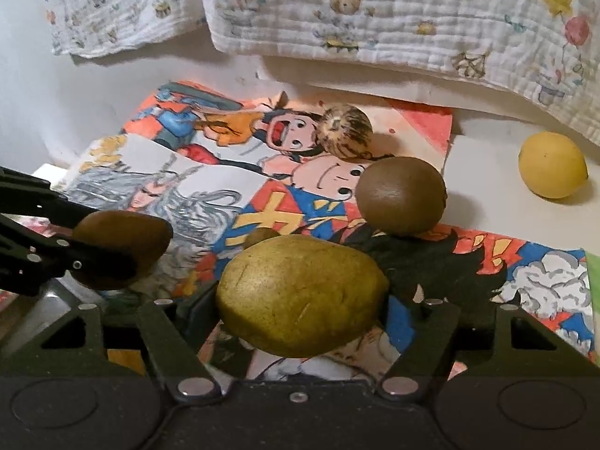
Query: Which way do you tap the green-yellow fruit at pixel column 298, row 296, right or left in this view, to open the gap between it and the brown oval fruit at pixel column 399, row 193?
Result: left
Query: Is the brown oval fruit at pixel column 399, row 193's pixel x-coordinate less than half the image width?
Result: no
Query: Suppose both were swapped for identical balls at the same spots. Which ball would appear larger, the brown oval fruit at pixel column 399, row 193 or the green-yellow fruit at pixel column 298, row 296?
Result: the green-yellow fruit
Query: If I tell someone to run a cable straight from the camera to one object, which needs more cable, the brown oval fruit at pixel column 399, row 193 or the green-yellow fruit at pixel column 298, row 296?
Result: the brown oval fruit
